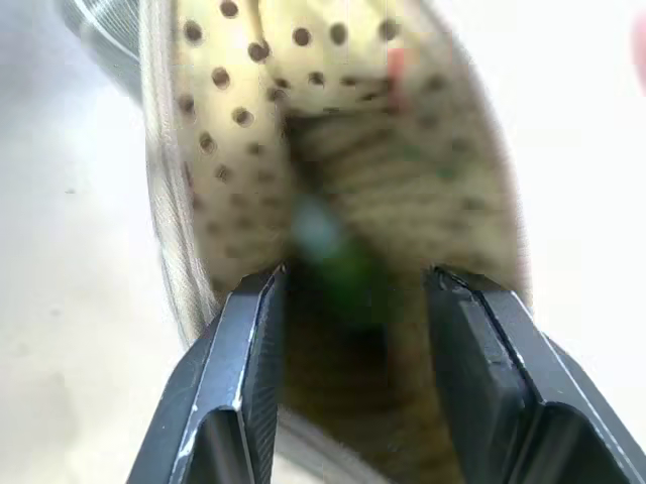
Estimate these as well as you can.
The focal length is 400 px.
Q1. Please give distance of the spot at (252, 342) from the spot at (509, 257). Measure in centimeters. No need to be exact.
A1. 5

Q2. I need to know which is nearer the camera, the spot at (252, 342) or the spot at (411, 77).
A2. spot at (252, 342)

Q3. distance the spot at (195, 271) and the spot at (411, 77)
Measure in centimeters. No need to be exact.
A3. 6

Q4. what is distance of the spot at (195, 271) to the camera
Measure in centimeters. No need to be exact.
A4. 8

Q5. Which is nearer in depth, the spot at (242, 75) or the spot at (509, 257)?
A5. spot at (509, 257)

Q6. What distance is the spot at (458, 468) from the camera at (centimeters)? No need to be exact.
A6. 7

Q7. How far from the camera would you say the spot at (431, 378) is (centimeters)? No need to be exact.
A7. 9

